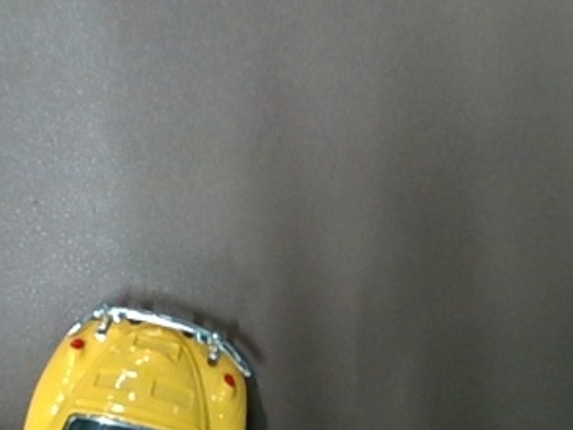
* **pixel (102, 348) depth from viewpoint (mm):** 150
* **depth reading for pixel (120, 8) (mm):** 163
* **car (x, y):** (135, 409)
